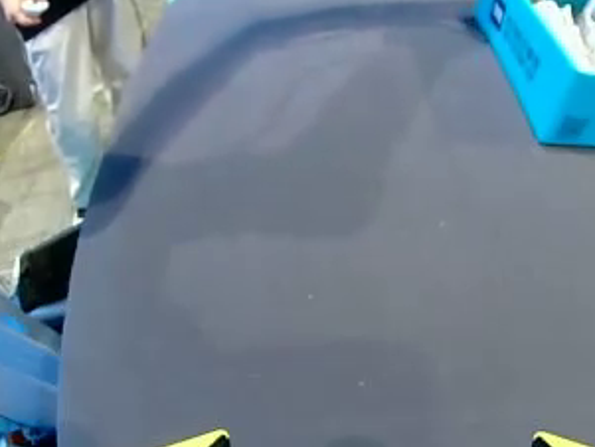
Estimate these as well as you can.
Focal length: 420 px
How far away does the surface at (x=384, y=32) sit from the point where this was shot? Round it.
The surface at (x=384, y=32) sits 0.68 metres from the camera.
How far away does the surface at (x=254, y=89) sit from the point where this was shot? Round it.
The surface at (x=254, y=89) sits 0.63 metres from the camera.
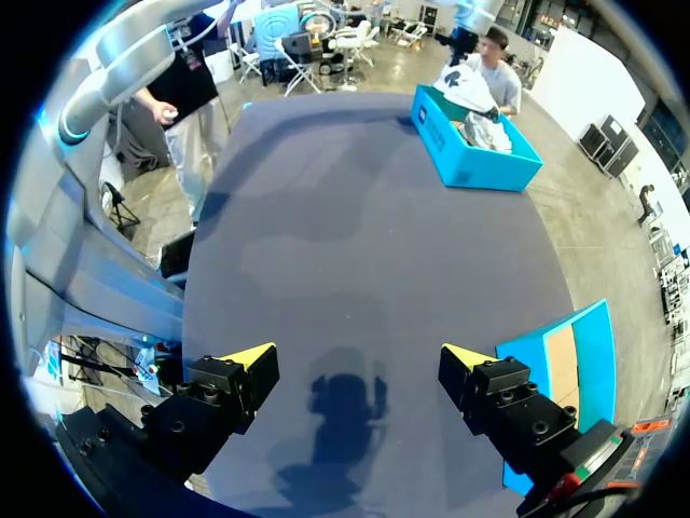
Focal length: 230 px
How far away does the surface at (x=426, y=135) sit from the point where this was shot? Round it.
The surface at (x=426, y=135) sits 0.59 metres from the camera.
How far away does the surface at (x=276, y=191) sit from the point where this was shot? Round it.
The surface at (x=276, y=191) sits 0.51 metres from the camera.
